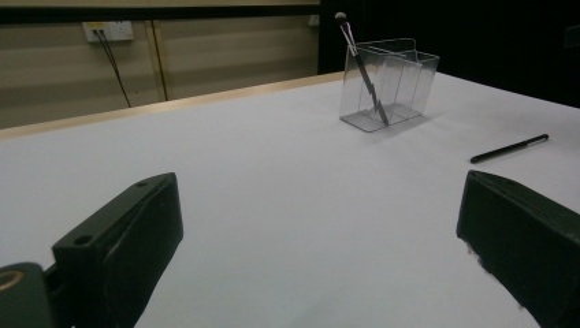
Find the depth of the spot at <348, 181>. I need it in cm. Estimated at 29.5cm.
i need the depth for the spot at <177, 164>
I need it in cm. The depth is 30.6cm.
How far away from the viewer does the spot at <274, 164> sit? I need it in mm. Around 314mm.
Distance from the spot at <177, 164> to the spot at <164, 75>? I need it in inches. Looks like 49.5in.
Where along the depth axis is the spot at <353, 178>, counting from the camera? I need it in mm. 298mm.
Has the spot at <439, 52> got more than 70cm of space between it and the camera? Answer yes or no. yes
